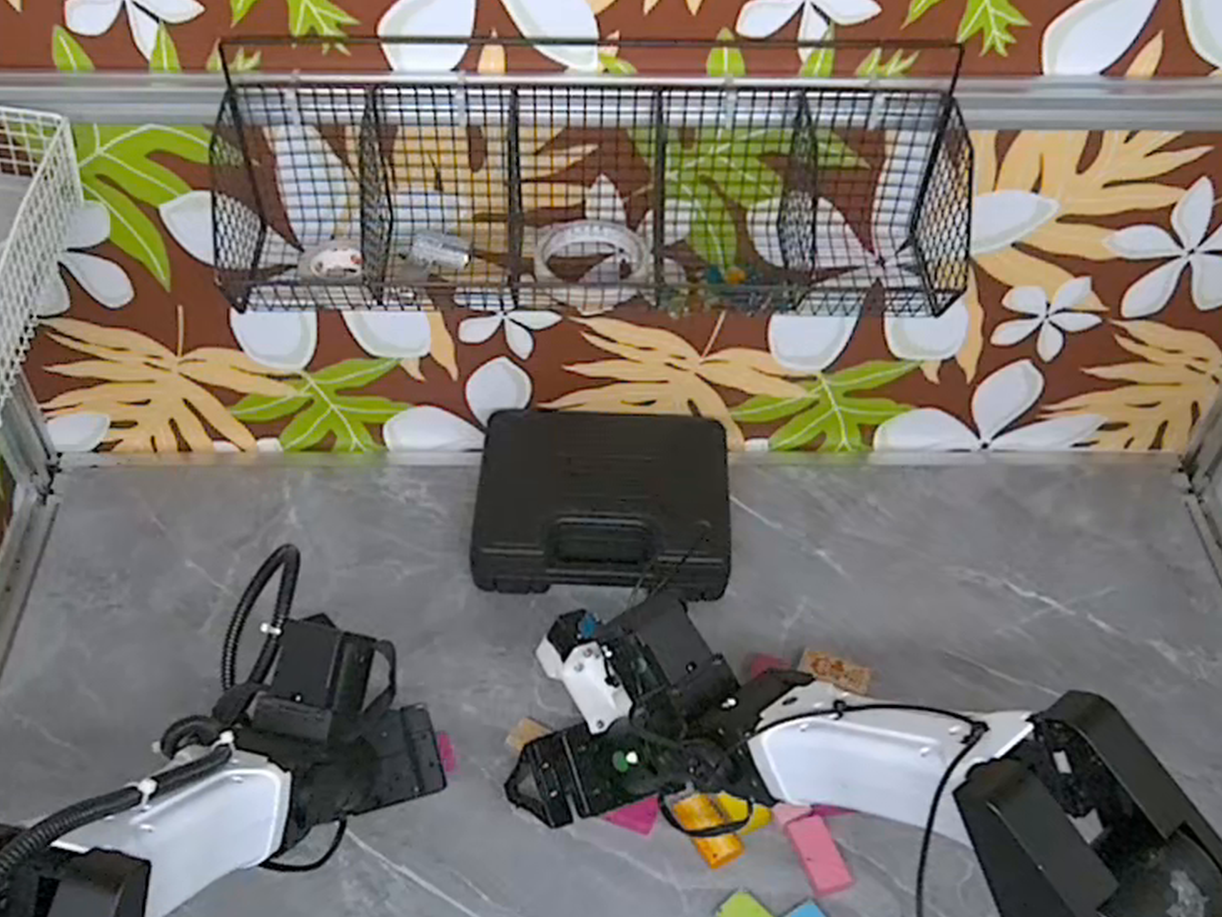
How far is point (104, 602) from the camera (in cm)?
112.0
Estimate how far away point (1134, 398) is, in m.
1.220
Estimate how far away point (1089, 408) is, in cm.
122.0
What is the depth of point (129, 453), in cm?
126.2
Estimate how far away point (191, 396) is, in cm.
121.5
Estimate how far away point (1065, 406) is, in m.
1.224
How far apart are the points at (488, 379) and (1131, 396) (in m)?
0.639
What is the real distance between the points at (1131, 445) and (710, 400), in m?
0.445
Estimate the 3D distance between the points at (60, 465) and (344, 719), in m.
0.638
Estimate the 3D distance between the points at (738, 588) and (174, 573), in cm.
52.7
